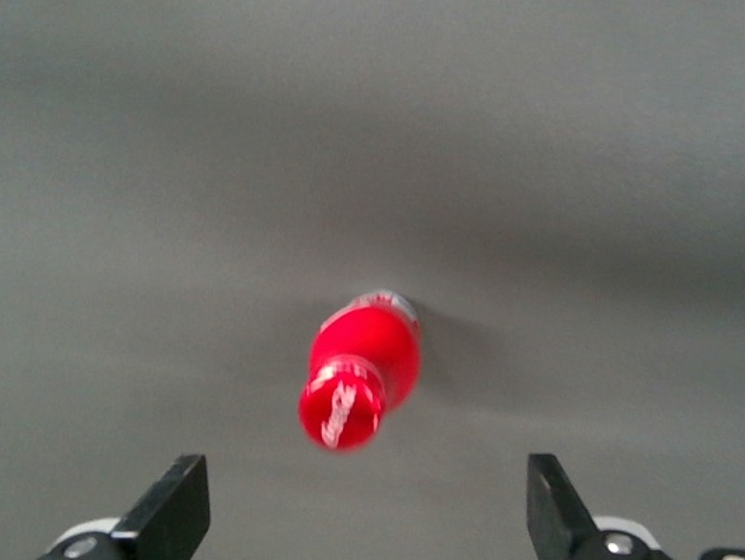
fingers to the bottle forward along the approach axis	4.3 centimetres
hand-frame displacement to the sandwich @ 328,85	not visible
